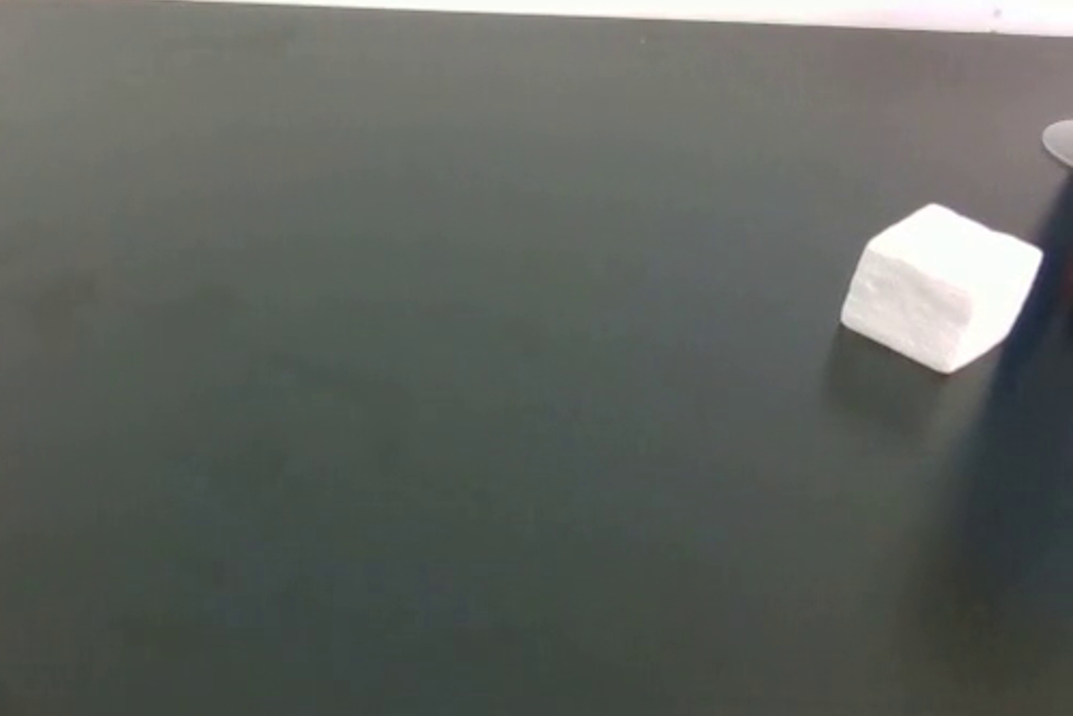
Estimate the camera's range to the white cube.
[a] 352mm
[b] 217mm
[c] 921mm
[d] 569mm

[a] 352mm

I'd like to know the width of the white cube.
[a] 46mm
[b] 82mm

[a] 46mm

